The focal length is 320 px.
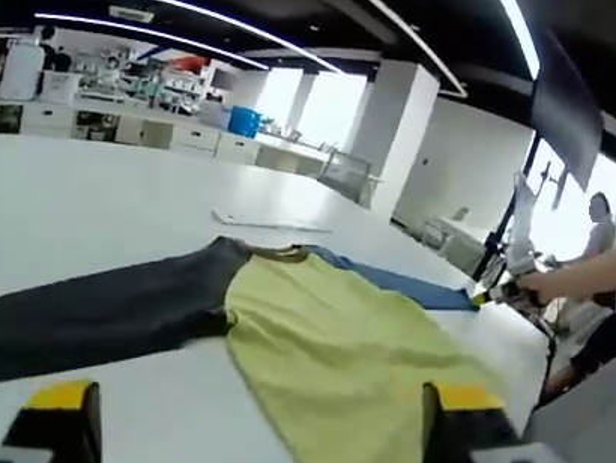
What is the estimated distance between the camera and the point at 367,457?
203mm

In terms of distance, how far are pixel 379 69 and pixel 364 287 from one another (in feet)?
16.970

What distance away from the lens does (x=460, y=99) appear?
4.854 m

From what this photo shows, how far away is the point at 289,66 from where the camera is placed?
259.30 inches

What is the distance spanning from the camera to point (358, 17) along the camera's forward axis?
11.993 ft

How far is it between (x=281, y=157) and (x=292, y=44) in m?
3.414

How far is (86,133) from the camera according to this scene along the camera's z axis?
3.773 meters

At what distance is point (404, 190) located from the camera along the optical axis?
5.496 m

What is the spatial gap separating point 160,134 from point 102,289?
261.3 centimetres

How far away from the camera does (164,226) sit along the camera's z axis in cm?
45.8

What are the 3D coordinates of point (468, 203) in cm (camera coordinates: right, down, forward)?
(266.5, -48.5, 474.4)

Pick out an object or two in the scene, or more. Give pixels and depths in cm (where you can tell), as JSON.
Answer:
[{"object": "garment", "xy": [343, 360], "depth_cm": 31.0}, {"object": "dark grey sleeve", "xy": [65, 326], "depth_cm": 19.7}, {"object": "blue sleeve", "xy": [403, 286]}]

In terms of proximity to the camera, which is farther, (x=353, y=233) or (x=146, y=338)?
(x=353, y=233)

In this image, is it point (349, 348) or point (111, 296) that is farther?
point (349, 348)

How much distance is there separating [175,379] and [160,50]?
704.2cm

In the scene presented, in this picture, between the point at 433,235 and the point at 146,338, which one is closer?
the point at 146,338

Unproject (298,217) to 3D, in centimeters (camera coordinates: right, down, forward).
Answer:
(-2.3, -3.5, 77.3)

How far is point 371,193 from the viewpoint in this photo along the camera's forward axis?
173.07 inches
